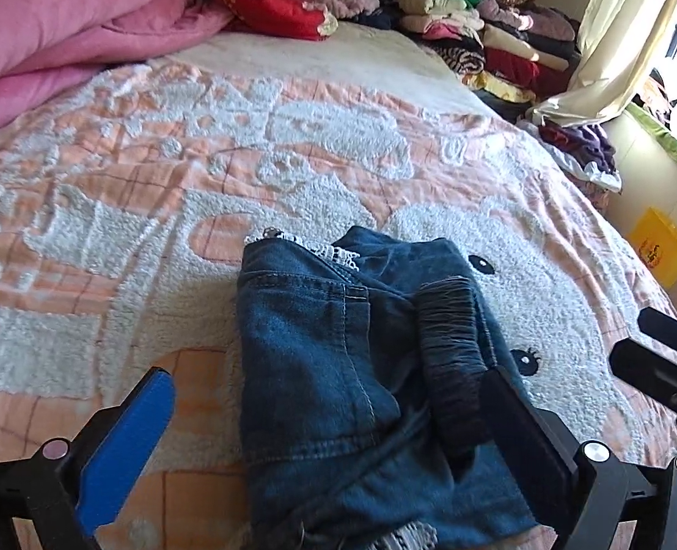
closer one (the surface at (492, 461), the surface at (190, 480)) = The surface at (190, 480).
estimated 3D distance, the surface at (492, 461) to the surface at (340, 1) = 169.3 centimetres.
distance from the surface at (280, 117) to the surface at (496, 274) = 32.8 centimetres.
